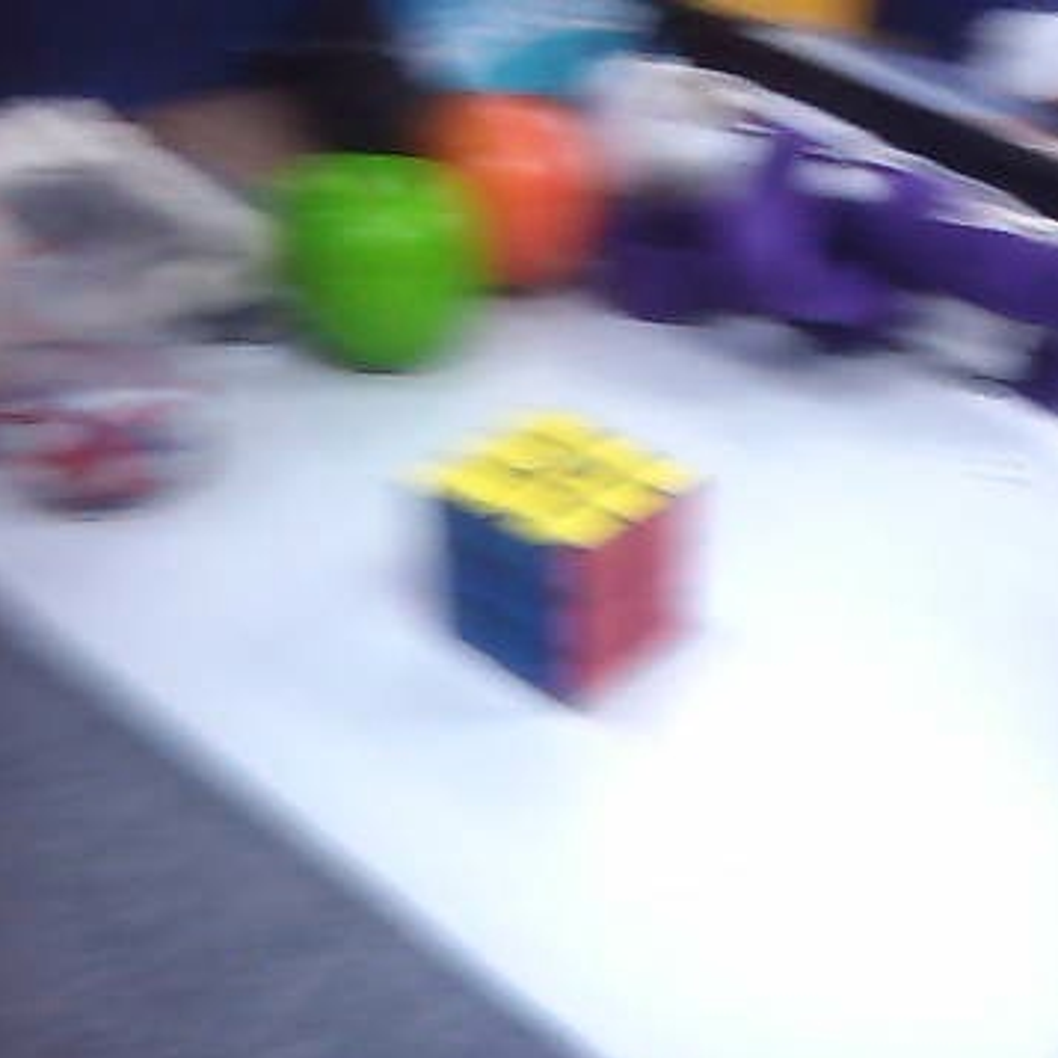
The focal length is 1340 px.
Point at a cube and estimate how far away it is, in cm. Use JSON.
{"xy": [564, 517], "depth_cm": 36.8}
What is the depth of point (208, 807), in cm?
32.9
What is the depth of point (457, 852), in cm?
35.2
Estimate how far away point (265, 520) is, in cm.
45.9
